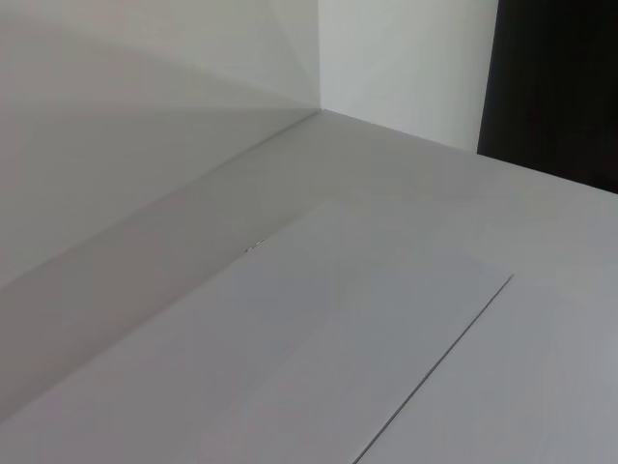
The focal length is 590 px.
estimated 3D distance, the point at x=108, y=101 to the point at x=177, y=92 = 14.9cm
depth to the point at x=504, y=28 = 210.5cm
depth reading for the point at x=336, y=232 = 106.4cm
the point at x=223, y=216 depth (from camera) = 113.2cm
nearer to lens (the point at x=434, y=413 / the point at x=177, y=92) = the point at x=434, y=413
